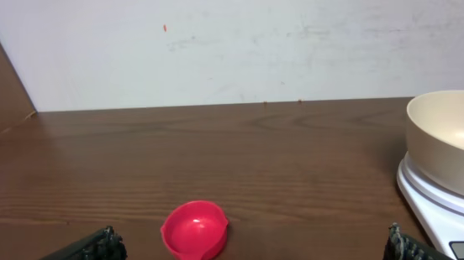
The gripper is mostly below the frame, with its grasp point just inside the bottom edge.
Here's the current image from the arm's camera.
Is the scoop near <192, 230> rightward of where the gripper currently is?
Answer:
No.
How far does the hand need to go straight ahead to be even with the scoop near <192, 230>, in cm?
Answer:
Measured along the approach axis, the fingertips are short of the scoop near <192, 230> by 16.0 centimetres.
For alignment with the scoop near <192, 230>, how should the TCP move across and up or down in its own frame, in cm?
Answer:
To center the scoop near <192, 230> on the tool axis, the gripper moves 6.9 centimetres to the left and 13.7 centimetres down.
